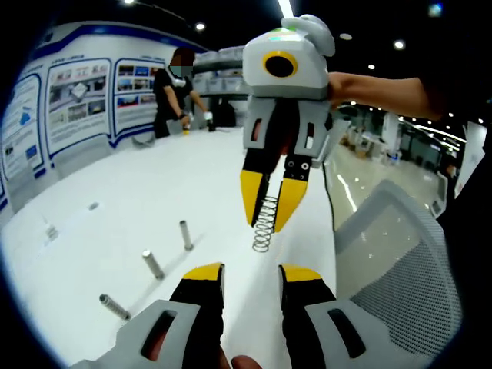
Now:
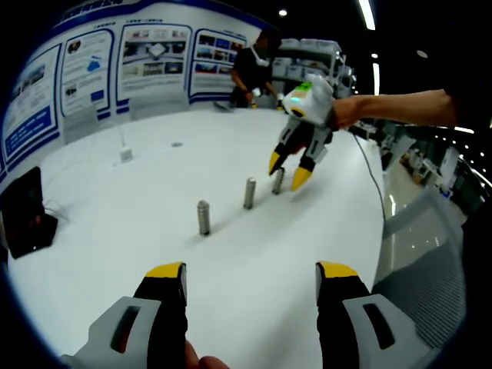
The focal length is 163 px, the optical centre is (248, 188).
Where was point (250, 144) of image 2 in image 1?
[164, 184]
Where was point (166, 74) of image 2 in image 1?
[90, 115]
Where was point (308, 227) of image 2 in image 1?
[233, 285]
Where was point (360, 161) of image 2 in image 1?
hidden
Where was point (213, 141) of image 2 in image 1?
[126, 193]
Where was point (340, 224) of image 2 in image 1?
[275, 266]
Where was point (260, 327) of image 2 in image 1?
out of view
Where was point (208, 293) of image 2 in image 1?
out of view
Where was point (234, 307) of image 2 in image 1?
out of view
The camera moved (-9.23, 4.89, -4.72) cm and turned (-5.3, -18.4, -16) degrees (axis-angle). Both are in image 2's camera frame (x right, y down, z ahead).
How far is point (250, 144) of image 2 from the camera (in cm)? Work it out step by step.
Match in image 1: (164, 184)
Lens distortion: too large to triangulate
Depth ≈ 54.8 cm
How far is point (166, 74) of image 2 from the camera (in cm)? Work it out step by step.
Match in image 1: (90, 115)
Lens distortion: too large to triangulate
Depth ≈ 149.1 cm
